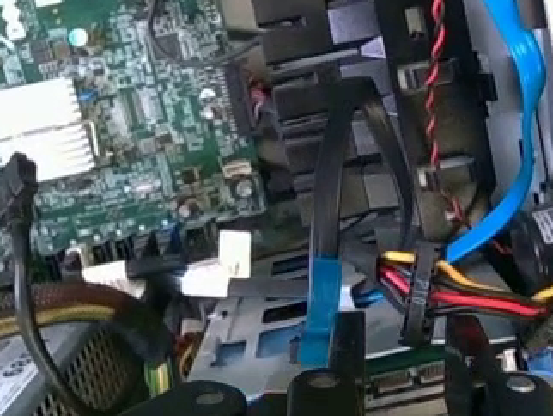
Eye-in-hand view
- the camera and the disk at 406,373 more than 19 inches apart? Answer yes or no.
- no
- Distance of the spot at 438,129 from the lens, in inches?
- 9.2 inches or so.
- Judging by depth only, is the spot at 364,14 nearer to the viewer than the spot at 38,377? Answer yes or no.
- yes
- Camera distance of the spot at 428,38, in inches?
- Close to 9.0 inches.
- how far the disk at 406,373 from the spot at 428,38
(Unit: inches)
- Approximately 4.4 inches.
